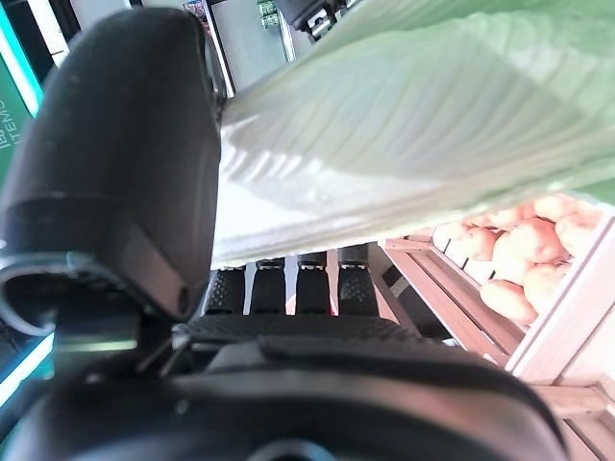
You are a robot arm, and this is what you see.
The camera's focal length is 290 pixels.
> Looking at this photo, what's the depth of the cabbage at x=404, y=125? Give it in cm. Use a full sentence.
In this image, the depth of the cabbage at x=404, y=125 is roughly 8.9 cm.
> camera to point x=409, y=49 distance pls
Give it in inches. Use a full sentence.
From the viewpoint of this photo, point x=409, y=49 is 3.5 in away.
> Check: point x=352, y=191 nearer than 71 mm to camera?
No.
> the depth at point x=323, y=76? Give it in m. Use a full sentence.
Point x=323, y=76 sits 0.090 m from the camera.
